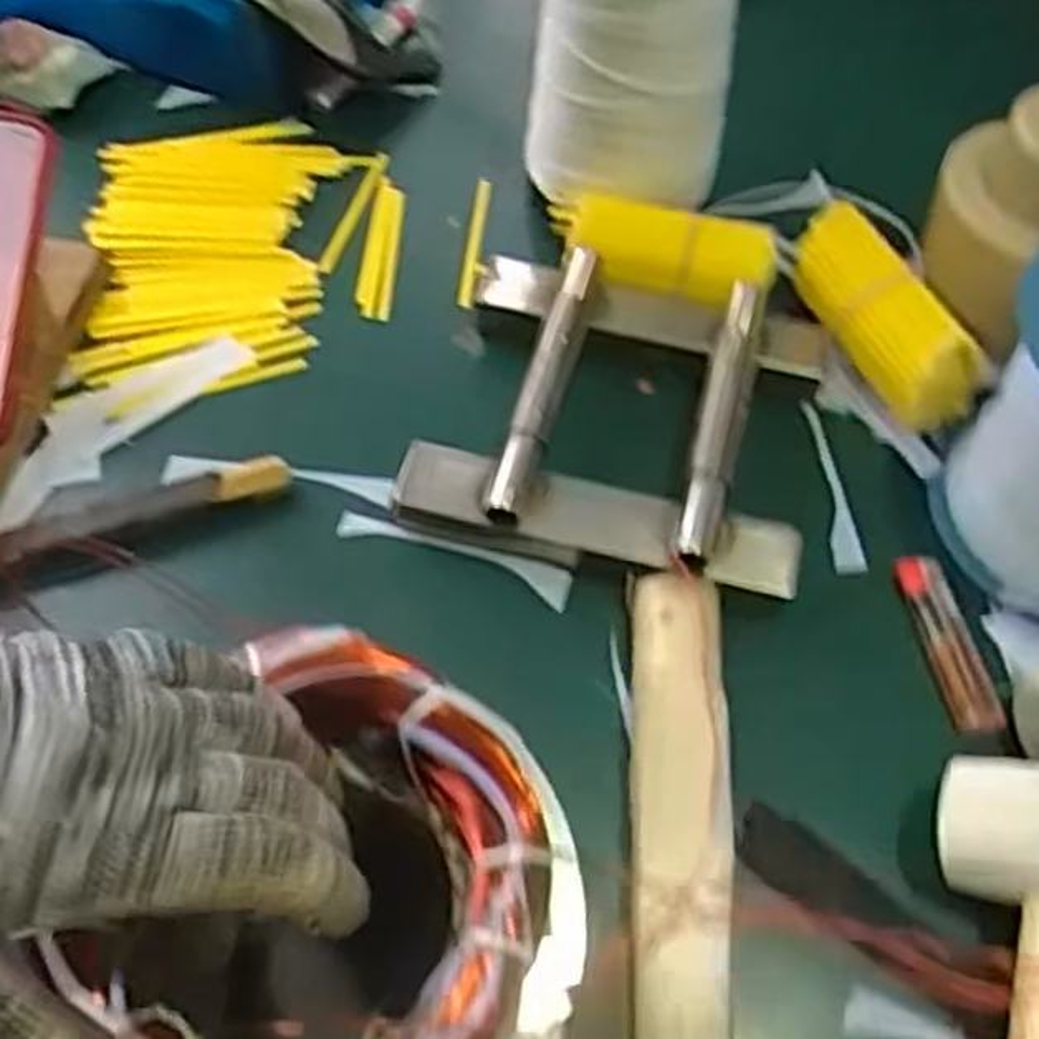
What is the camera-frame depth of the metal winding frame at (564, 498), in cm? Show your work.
Edge pixels: (408, 447), (803, 546)
Actual span parallel to the image plane ≈ 21.5 cm
Apparent span = sqrt((803 - 408)^2 + (546 - 447)^2) = 407 px
Focal length ≈ 1110 px
Distance from the camera = focal length * actual span / apparent span = 1110 * 21.5 / 407 = 58.6 cm
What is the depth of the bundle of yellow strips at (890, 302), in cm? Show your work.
Edge pixels: (803, 230), (965, 415)
Actual span parallel to the image plane ≈ 13.8 cm
Apparent span = sqrt((965 - 803)^2 + (415 - 230)^2) = 246 px
Distance from the camera = focal length * actual span / apparent span = 1110 * 13.8 / 246 = 62.3 cm
